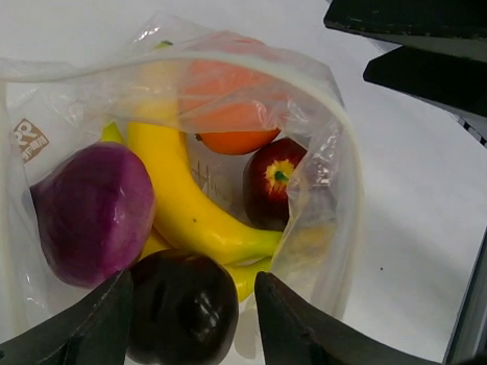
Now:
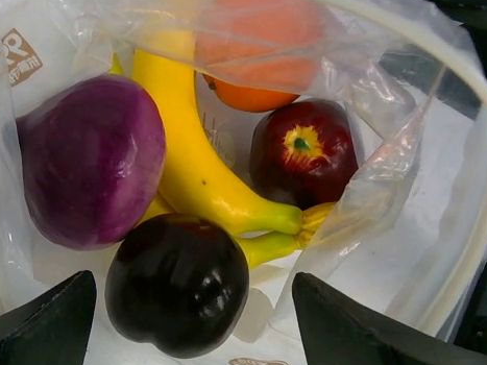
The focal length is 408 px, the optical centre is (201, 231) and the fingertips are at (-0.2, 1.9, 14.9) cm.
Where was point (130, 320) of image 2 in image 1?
[136, 345]
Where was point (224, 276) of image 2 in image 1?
[213, 299]
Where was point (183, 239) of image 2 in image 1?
[172, 270]
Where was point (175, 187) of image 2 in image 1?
[171, 226]
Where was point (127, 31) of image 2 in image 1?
[111, 108]
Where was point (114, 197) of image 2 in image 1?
[110, 240]
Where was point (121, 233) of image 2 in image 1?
[120, 269]
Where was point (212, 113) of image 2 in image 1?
[205, 161]
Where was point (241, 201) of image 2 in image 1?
[231, 233]
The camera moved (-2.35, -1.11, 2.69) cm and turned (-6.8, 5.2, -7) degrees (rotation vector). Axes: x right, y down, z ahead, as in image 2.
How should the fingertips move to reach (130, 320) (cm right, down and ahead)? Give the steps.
Match in image 1: (136, 345)
Lens distortion: small
Without the rotation = (136, 345) rotated by (6.8, -5.2, 7) degrees = (89, 285)
Parallax in x = 89 - 130 = -41 px
Pixels from centre = 89 - 201 = -112 px
Depth = (focal length * move right - pixels from centre * move ahead) / parallax = (408 * (-2.35) - (-112) * 2.69) / (-41) = (-958.8 - (-301.28)) / (-41) = -657.52 / (-41) = 16.0 cm
Right of the camera = (x - centre x) * depth / focal length = (130 - 201) * 16.0 / 408 = -2.8 cm
Down from the camera = (y - centre y) * depth / focal length = (320 - 231) * 16.0 / 408 = 3.5 cm
Offset = (right, down, depth) - fingertips = (-2.8, 3.5, 16.0) - (-0.2, 1.9, 14.9) = (-2.6, 1.6, 1.1) cm
Is that point where the fingertips would close? no
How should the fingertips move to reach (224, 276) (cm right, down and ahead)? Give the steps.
Match in image 1: (213, 299)
Lens distortion: small
Without the rotation = (213, 299) rotated by (6.8, -5.2, 7) degrees = (171, 249)
Parallax in x = 171 - 224 = -53 px
Pixels from centre = 171 - 201 = -30 px
Depth = (focal length * move right - pixels from centre * move ahead) / parallax = (408 * (-2.35) - (-30) * 2.69) / (-53) = (-958.8 - (-80.7)) / (-53) = -878.1 / (-53) = 16.6 cm
Right of the camera = (x - centre x) * depth / focal length = (224 - 201) * 16.6 / 408 = 0.9 cm
Down from the camera = (y - centre y) * depth / focal length = (276 - 231) * 16.6 / 408 = 1.8 cm
Offset = (right, down, depth) - fingertips = (0.9, 1.8, 16.6) - (-0.2, 1.9, 14.9) = (1.1, -0.1, 1.7) cm
Is that point where the fingertips would close? maybe
